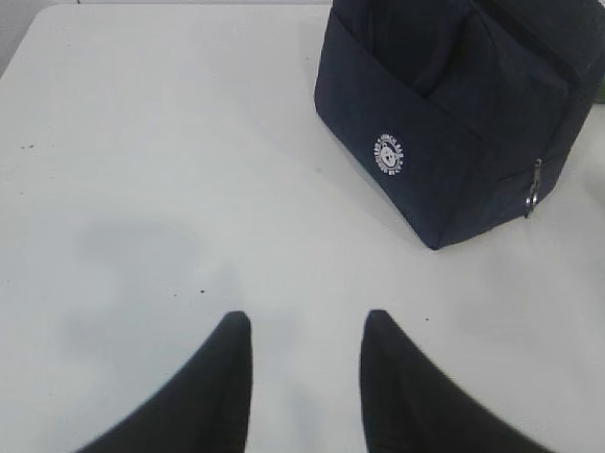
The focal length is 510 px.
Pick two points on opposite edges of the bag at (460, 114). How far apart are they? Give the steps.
Real span ≈ 23.7 cm
Edge pixels: (319, 114), (587, 114)
Span in the image = 587 - 319 = 268 px
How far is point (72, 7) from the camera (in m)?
0.650
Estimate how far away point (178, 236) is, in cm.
43.5
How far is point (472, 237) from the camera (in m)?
0.439
